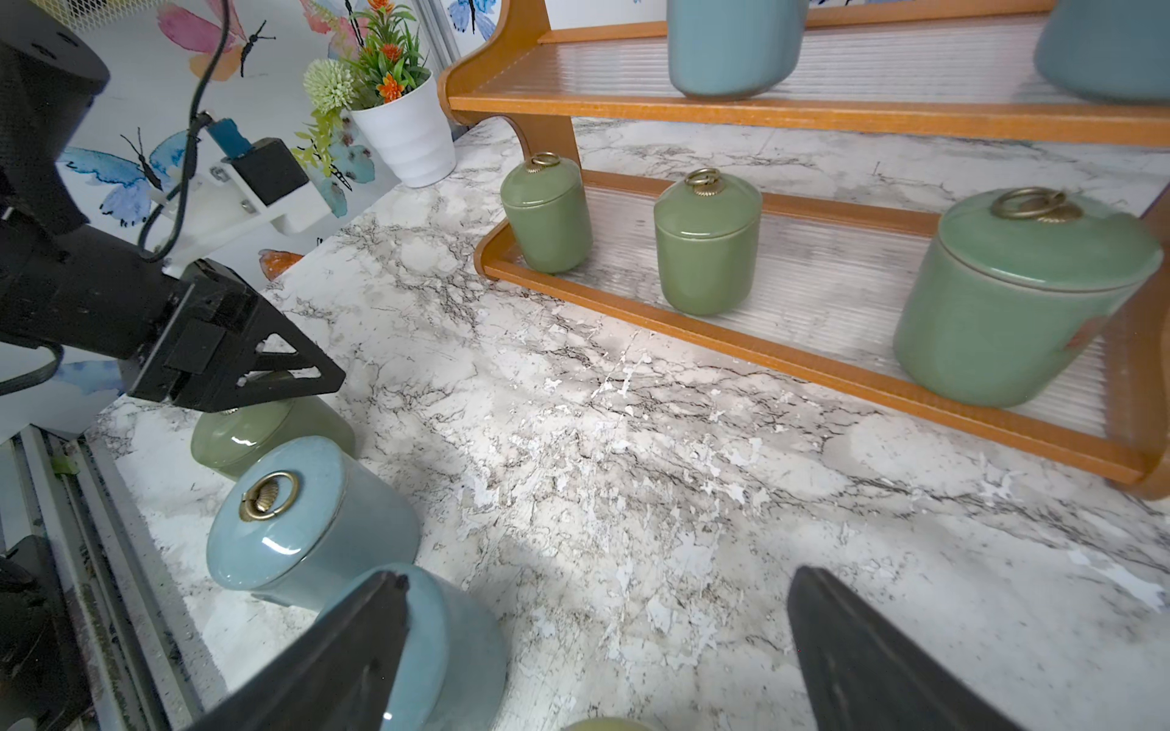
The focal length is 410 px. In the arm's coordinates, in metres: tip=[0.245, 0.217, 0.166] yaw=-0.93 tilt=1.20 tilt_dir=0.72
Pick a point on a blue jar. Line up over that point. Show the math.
Blue jar: at (733, 41)
Where the gripper would land: (660, 685)
Offset right in the picture ≈ 0.077 m
Offset up in the picture ≈ 0.228 m
Picture right, in the arm's axes = (cos(yaw), sin(yaw)) = (cos(-0.93), sin(-0.93)) = (0.598, -0.802)
Picture up, in the arm's axes = (-sin(yaw), cos(yaw)) = (0.802, 0.598)
Move = offset right * picture right + offset up * picture up = 0.077 * (0.598, -0.802) + 0.228 * (0.802, 0.598) = (0.229, 0.075) m
Goal = tip + move = (0.245, 0.217) + (0.229, 0.075) = (0.474, 0.292) m
Length of the move = sqrt(0.229^2 + 0.075^2) = 0.241 m
Already lined up (within 0.02 m)? 0.241 >= 0.02, so no
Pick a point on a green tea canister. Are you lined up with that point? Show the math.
Green tea canister: at (542, 191)
Where the gripper would land: (660, 685)
Offset right in the picture ≈ -0.056 m
Offset up in the picture ≈ 0.303 m
Picture right, in the arm's axes = (cos(yaw), sin(yaw)) = (cos(-0.93), sin(-0.93)) = (0.598, -0.802)
Picture up, in the arm's axes = (-sin(yaw), cos(yaw)) = (0.802, 0.598)
Move = offset right * picture right + offset up * picture up = -0.056 * (0.598, -0.802) + 0.303 * (0.802, 0.598) = (0.210, 0.226) m
Goal = tip + move = (0.245, 0.217) + (0.210, 0.226) = (0.455, 0.443) m
Length of the move = sqrt(0.210^2 + 0.226^2) = 0.309 m
Lined up (within 0.02 m)? 0.309 >= 0.02, so no
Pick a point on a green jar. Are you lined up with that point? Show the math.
Green jar: at (709, 209)
Where the gripper would land: (660, 685)
Offset right in the picture ≈ 0.066 m
Offset up in the picture ≈ 0.229 m
Picture right, in the arm's axes = (cos(yaw), sin(yaw)) = (cos(-0.93), sin(-0.93)) = (0.598, -0.802)
Picture up, in the arm's axes = (-sin(yaw), cos(yaw)) = (0.802, 0.598)
Move = offset right * picture right + offset up * picture up = 0.066 * (0.598, -0.802) + 0.229 * (0.802, 0.598) = (0.223, 0.084) m
Goal = tip + move = (0.245, 0.217) + (0.223, 0.084) = (0.468, 0.301) m
Length of the move = sqrt(0.223^2 + 0.084^2) = 0.238 m
Lined up (within 0.02 m)? 0.238 >= 0.02, so no
